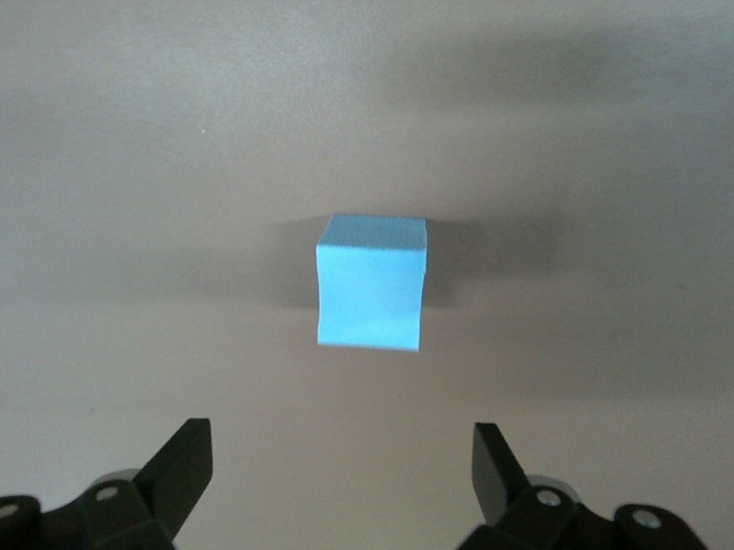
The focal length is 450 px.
- breadth of the small sky-blue matte foam cube: 0.055 meters.
- the small sky-blue matte foam cube camera distance: 0.233 meters.
- the small sky-blue matte foam cube actual length: 0.079 meters.
